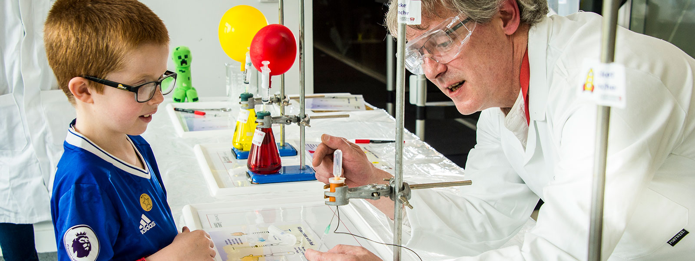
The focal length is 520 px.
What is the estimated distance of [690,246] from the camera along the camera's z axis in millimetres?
833

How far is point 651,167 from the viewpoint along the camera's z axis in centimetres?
74

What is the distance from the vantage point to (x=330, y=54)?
16.9 feet

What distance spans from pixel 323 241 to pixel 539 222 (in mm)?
482

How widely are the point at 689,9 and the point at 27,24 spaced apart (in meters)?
3.27

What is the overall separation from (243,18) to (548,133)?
66.2 inches

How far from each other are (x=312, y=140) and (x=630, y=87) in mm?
1333

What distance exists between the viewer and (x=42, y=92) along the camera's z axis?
83.4 inches

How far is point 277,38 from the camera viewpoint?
4.93ft

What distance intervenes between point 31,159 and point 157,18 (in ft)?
4.80

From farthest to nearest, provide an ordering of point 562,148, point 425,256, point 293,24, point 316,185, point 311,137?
point 293,24, point 311,137, point 316,185, point 425,256, point 562,148

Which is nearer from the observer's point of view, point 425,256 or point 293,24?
point 425,256

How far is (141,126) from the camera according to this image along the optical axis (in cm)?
102

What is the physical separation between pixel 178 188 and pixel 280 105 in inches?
16.3

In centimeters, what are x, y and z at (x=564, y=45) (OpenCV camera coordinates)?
(40, -15, 95)

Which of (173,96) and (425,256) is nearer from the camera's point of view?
(425,256)

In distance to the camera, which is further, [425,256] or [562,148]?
[425,256]

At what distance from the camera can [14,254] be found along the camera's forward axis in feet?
7.06

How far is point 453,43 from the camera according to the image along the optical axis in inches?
40.0

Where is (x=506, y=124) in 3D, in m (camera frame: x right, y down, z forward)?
(0.35, -0.01, 1.16)

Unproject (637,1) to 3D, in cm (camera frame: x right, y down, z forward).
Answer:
(174, -77, 309)

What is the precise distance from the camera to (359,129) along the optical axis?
2143 millimetres

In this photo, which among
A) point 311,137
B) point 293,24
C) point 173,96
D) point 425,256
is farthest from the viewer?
point 293,24
